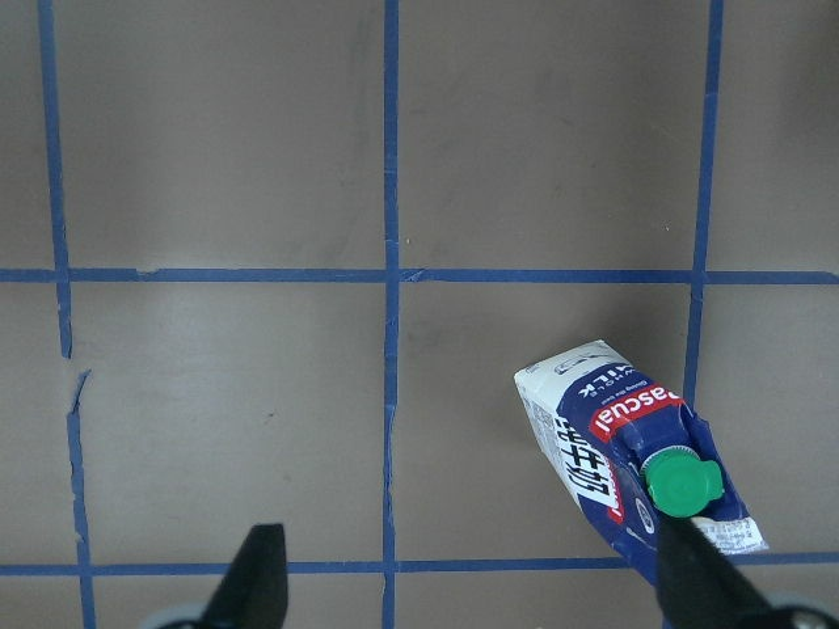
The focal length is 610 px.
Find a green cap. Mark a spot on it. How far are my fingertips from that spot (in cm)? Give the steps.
Where the fingertips would meet: pixel (468, 538), depth ≈ 16.0 cm
Green cap: pixel (683, 484), depth ≈ 29.3 cm
Forward = object depth − fingertip depth = 29.3 − 16.0 = 13.3 cm
Right of the fingertips ≈ 11.4 cm
Down from the fingertips ≈ 2.4 cm
Total distance = √(forward² + right² + down²) = √(13.3² + 11.4² + 2.4²) = 17.7 cm
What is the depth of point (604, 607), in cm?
51.3
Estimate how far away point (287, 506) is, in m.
0.49
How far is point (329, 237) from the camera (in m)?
0.46
